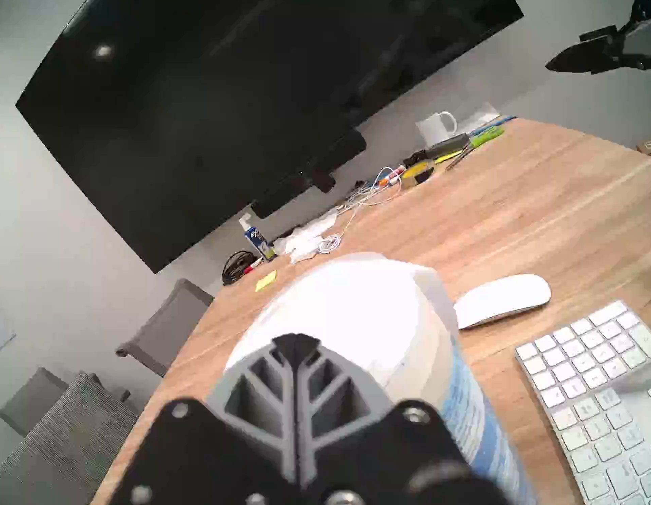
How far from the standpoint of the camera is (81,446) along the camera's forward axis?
659mm

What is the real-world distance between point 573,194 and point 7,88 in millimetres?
2075

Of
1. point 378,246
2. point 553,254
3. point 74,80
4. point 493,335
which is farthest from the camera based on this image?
point 74,80

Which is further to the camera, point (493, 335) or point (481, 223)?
point (481, 223)

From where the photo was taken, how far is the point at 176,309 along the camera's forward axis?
44.89 inches

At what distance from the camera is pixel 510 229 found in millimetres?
491

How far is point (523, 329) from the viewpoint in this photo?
0.34 meters

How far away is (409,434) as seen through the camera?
0.225ft

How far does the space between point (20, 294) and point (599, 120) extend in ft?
10.05

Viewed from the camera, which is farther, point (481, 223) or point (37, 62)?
point (37, 62)

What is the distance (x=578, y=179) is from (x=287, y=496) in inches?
23.88

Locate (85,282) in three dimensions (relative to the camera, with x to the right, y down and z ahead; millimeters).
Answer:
(-1277, 159, 1583)

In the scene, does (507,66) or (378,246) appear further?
(507,66)

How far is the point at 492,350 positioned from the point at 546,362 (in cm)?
6.5

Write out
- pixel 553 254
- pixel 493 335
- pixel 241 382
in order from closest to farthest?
pixel 241 382 < pixel 493 335 < pixel 553 254

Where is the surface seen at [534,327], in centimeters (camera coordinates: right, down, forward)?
(21.6, 7.6, 32.9)

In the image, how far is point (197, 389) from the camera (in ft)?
2.24

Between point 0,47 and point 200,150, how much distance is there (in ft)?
3.94

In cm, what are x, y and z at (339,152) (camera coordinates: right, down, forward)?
(5.2, -33.8, 111.8)

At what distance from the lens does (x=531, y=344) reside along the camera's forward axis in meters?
0.31

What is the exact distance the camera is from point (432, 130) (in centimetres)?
107.9

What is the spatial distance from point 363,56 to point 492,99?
0.51 m

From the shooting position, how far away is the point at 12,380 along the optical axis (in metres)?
1.64
